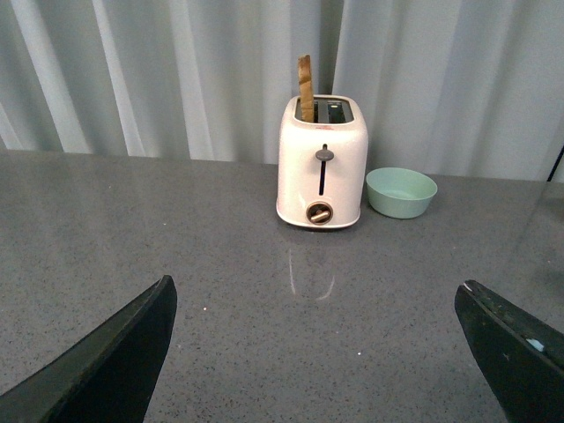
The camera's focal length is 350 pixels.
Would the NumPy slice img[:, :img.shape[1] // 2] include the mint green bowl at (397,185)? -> no
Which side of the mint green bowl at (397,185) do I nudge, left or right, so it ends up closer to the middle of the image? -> right
